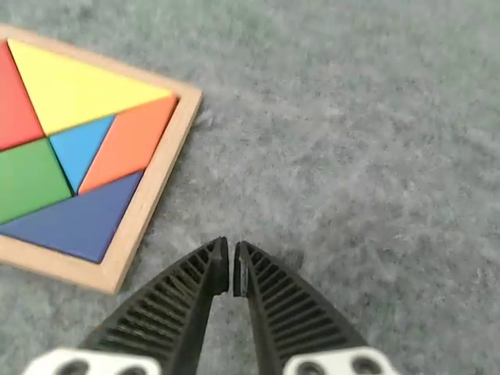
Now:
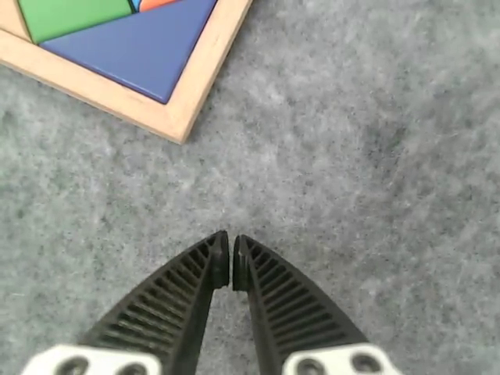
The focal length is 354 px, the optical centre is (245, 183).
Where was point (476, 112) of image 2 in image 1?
[353, 235]
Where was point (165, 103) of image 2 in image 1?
[99, 263]
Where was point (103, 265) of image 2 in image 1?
out of view
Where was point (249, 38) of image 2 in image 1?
[169, 201]
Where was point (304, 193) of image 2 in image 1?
[226, 323]
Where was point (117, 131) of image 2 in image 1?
[57, 292]
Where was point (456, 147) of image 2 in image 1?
[344, 265]
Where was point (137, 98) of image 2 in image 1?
[74, 262]
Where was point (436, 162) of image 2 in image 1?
[331, 279]
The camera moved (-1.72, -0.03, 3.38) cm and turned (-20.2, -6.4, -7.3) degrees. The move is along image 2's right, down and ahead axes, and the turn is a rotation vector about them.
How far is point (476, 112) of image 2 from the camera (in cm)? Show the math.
Same point in image 1: (353, 235)
Lens distortion: small
Without the rotation = (353, 235) rotated by (20.2, 6.4, 7.3) degrees = (399, 125)
Disparity in x = 399 - 476 = -77 px
Pixels from centre = 399 - 245 = 154 px
Depth = (focal length * move right - pixels from centre * move ahead) / disparity = (354 * (-1.72) - 154 * 3.38) / (-77) = (-608.88 - 520.52) / (-77) = -1129.4 / (-77) = 14.7 cm
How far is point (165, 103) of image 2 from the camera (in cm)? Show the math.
Same point in image 1: (99, 263)
Lens distortion: small
Without the rotation = (99, 263) rotated by (20.2, 6.4, 7.3) degrees = (144, 120)
Disparity in x = 144 - 165 = -21 px
Pixels from centre = 144 - 245 = -101 px
Depth = (focal length * move right - pixels from centre * move ahead) / disparity = (354 * (-1.72) - (-101) * 3.38) / (-21) = (-608.88 - (-341.38)) / (-21) = -267.5 / (-21) = 12.7 cm
